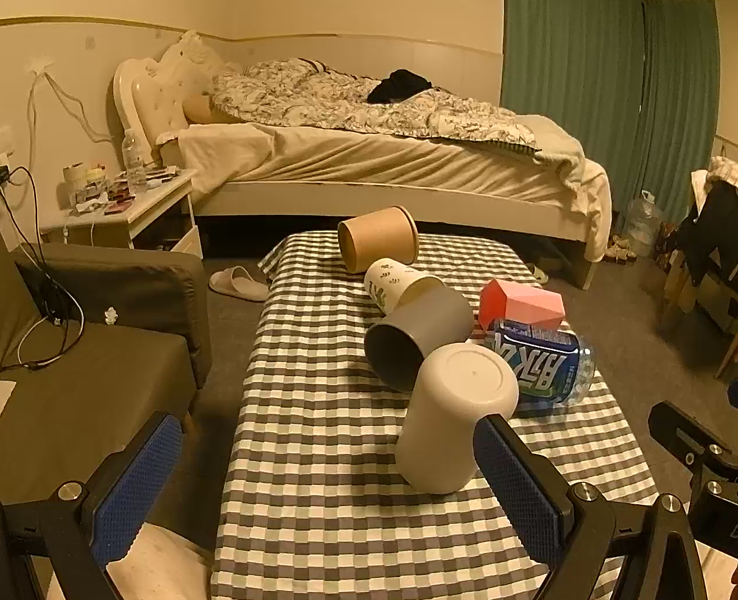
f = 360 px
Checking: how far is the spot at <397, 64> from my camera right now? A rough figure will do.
2.26m.
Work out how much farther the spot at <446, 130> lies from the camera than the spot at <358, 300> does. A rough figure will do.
0.79m.
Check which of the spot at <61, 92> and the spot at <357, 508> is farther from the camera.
The spot at <61, 92>.
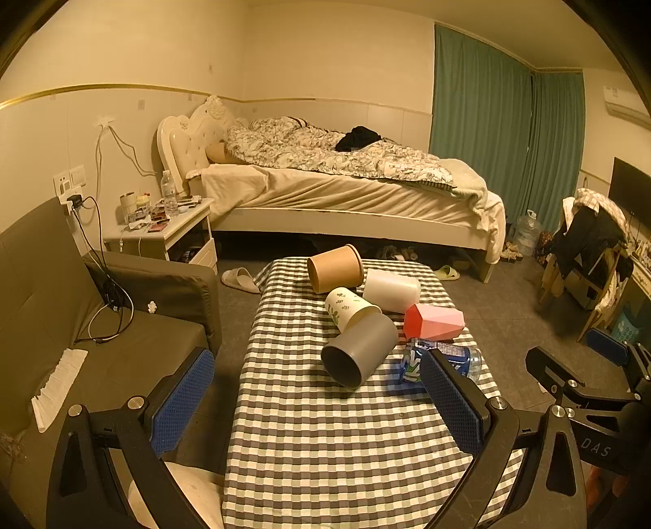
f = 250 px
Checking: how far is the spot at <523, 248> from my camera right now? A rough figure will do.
1.88m.
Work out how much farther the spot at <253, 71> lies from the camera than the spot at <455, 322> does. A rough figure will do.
1.58m.
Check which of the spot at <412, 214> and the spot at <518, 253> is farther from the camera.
The spot at <518, 253>.
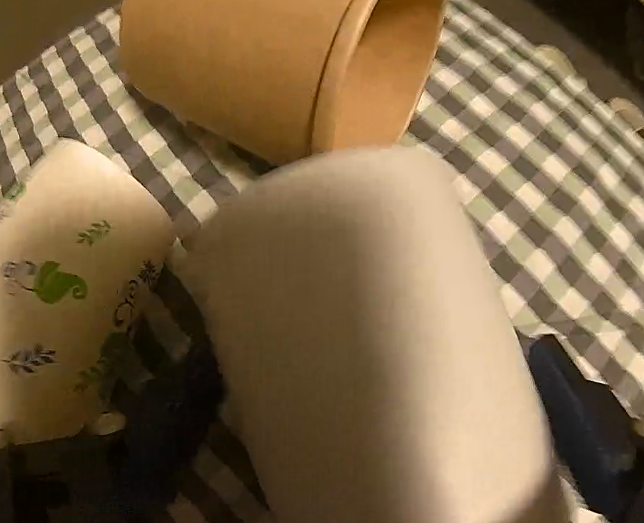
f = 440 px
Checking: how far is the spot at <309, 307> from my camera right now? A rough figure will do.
0.08m.
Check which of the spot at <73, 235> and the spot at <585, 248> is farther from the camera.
The spot at <585, 248>.
